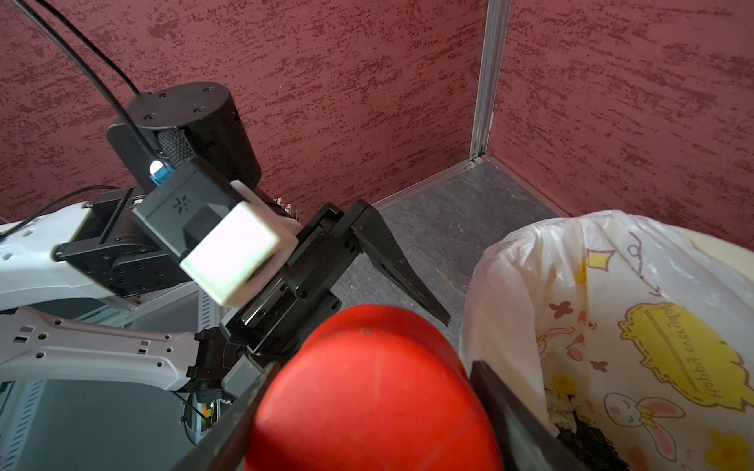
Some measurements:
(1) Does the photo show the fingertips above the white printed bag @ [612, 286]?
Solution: no
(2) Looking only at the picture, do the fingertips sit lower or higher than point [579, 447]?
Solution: higher
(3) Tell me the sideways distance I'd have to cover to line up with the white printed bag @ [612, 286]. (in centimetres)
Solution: 21.7 right
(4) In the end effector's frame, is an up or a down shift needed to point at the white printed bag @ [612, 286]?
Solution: down
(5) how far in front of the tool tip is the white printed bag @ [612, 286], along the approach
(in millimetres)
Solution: 134
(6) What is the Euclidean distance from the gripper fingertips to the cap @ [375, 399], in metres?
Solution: 0.033
